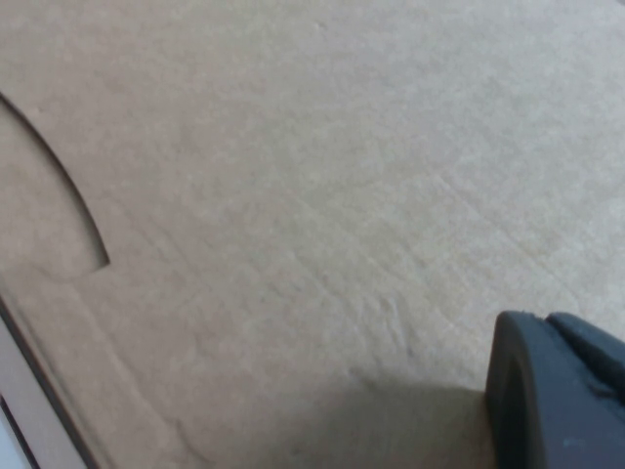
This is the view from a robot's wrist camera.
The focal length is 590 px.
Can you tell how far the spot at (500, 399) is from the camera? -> 4 in.
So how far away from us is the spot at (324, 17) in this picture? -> 8 in.
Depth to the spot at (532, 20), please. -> 8 in.
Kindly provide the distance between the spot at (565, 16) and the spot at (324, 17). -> 3 in.
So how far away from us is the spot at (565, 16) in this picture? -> 8 in.
